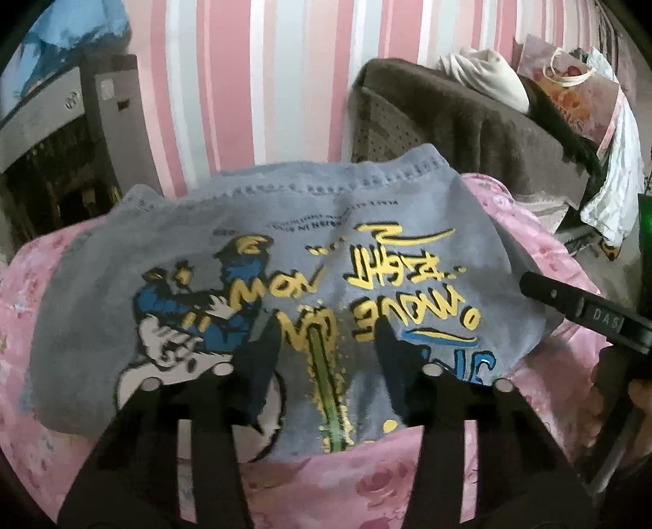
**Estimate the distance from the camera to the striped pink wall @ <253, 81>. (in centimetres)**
55.3

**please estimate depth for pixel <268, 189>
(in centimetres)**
23.9

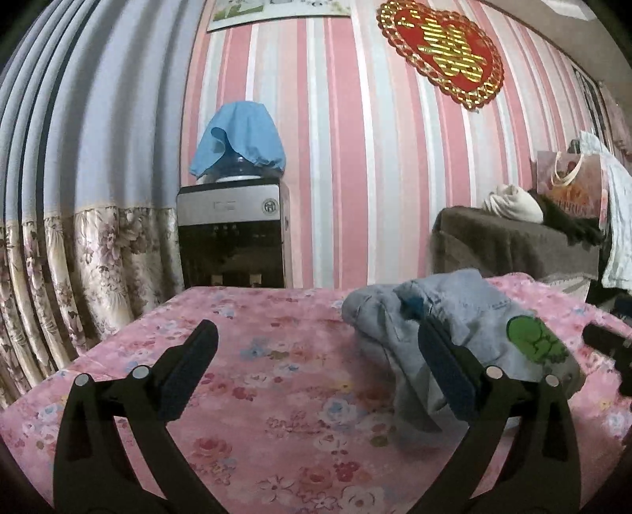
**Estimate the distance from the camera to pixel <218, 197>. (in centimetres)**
68.8

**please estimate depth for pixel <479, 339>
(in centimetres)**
16.7

